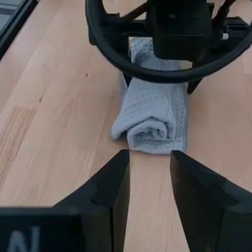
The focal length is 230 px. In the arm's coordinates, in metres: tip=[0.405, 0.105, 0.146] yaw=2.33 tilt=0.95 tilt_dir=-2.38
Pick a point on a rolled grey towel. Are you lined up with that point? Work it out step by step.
Rolled grey towel: pixel (151, 115)
Spot straight below the gripper: (140, 225)
Offset right in the picture ≈ 0.014 m
Offset up in the picture ≈ 0.109 m
Picture right, in the arm's axes = (cos(yaw), sin(yaw)) = (cos(2.33), sin(2.33)) = (-0.688, 0.725)
Picture up, in the arm's axes = (-sin(yaw), cos(yaw)) = (-0.725, -0.688)
Move = offset right × picture right + offset up × picture up = 0.014 × (-0.688, 0.725) + 0.109 × (-0.725, -0.688) = (-0.089, -0.065) m
New position = tip + move = (0.405, 0.105) + (-0.089, -0.065) = (0.316, 0.040) m
Distance to move = √((-0.089)² + (-0.065)²) = 0.110 m
Lined up (within 0.02 m)? 0.110 ≥ 0.02, so no
